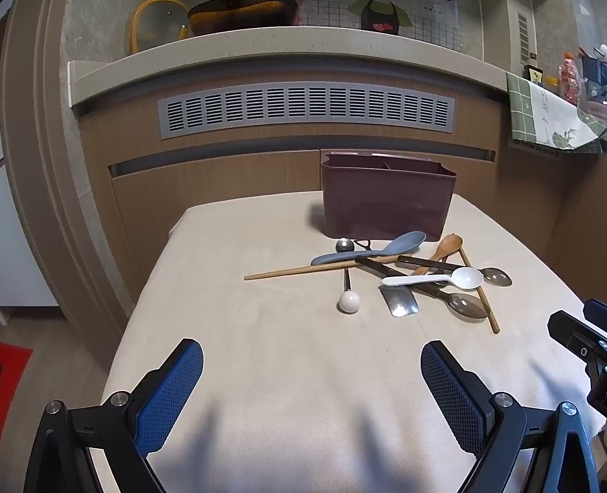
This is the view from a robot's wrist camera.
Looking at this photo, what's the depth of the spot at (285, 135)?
47.0 cm
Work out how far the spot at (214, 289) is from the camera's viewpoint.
29.3 cm
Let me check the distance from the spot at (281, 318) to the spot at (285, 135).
34.9 cm
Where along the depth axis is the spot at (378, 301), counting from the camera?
26.9 cm
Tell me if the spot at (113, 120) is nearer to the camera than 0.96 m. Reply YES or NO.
YES
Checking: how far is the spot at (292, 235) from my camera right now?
38.9 cm
